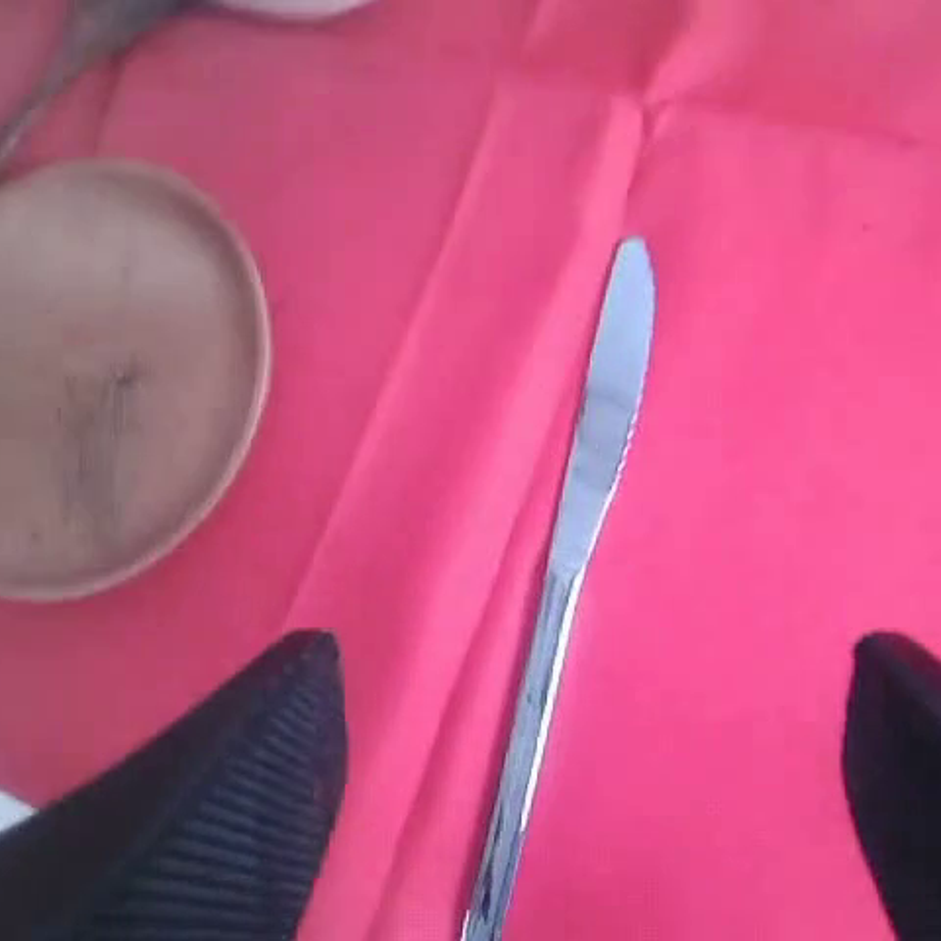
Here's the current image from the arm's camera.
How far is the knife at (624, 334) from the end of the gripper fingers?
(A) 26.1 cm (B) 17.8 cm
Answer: B
